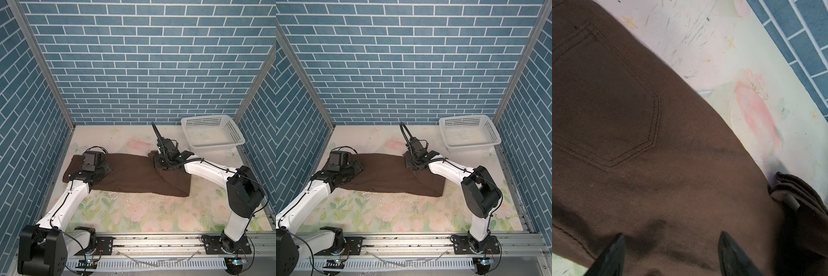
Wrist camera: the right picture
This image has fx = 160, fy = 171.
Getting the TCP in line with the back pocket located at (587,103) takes 0.088 m left and 0.050 m up.
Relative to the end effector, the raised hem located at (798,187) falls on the right.
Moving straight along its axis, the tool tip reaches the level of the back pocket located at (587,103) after 0.113 m.
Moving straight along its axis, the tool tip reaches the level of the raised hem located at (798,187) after 0.177 m.
